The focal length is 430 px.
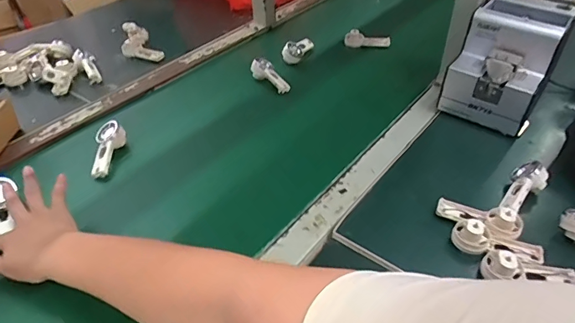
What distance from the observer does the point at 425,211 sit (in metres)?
0.539

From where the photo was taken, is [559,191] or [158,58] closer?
[559,191]

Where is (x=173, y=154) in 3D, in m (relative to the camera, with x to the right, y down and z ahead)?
(-0.213, -0.014, 0.813)

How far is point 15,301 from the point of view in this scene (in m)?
0.455

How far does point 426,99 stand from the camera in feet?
2.307

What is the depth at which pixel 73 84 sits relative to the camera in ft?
2.650

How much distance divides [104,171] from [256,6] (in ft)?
1.705

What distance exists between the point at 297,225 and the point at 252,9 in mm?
635

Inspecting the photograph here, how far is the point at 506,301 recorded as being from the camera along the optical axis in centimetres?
21.2

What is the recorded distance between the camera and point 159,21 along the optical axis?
125.3cm

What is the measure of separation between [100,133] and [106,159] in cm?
5.3

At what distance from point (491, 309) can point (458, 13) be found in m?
0.596

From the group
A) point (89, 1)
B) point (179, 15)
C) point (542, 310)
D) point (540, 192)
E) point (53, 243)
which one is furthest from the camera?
point (89, 1)

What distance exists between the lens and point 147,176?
2.641 feet

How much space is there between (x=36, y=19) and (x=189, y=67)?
174.7 cm

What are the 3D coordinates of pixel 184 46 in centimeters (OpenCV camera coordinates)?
(-30.1, -33.6, 126.5)

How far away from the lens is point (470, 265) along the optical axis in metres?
0.497

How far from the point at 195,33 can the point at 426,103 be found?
2.588ft

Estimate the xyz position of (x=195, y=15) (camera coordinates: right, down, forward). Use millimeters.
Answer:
(-261, -416, 1237)

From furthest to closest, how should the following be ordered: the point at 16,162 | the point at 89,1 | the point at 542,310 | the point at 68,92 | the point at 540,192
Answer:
the point at 89,1 > the point at 68,92 > the point at 16,162 > the point at 540,192 > the point at 542,310

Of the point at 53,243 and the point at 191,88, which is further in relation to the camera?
the point at 191,88

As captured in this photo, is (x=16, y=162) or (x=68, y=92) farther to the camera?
(x=68, y=92)

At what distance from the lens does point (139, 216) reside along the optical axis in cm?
79.5
